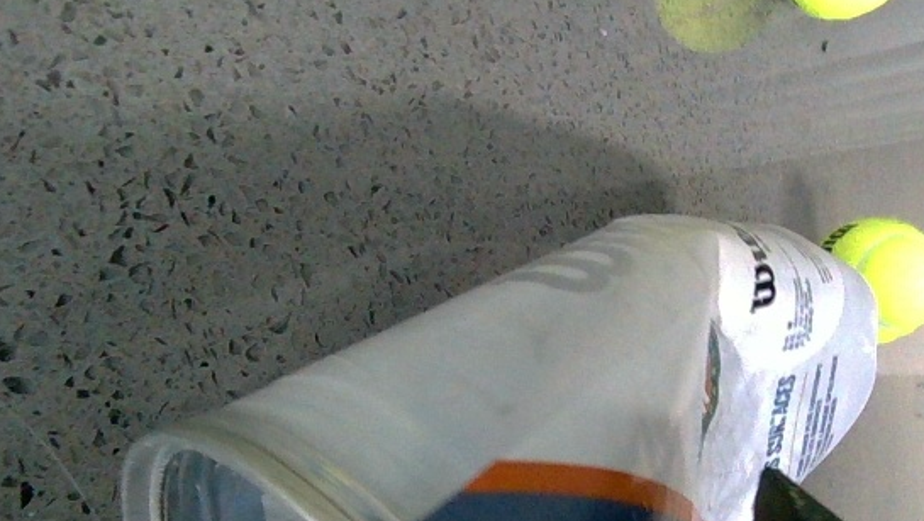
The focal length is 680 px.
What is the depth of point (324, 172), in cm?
12.6
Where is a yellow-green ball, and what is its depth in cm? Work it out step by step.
Position in the image: (889, 250)
Endpoints: (862, 219), (923, 323)
Size in pixels = sqrt((923 - 862)**2 + (323 - 219)**2) = 121 px
Physical size ~ 6.3 cm
Depth = focal length * physical size / size in pixels = 680 * 6.3 / 121 = 35.4 cm
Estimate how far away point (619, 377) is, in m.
0.097
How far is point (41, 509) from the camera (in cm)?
9.1
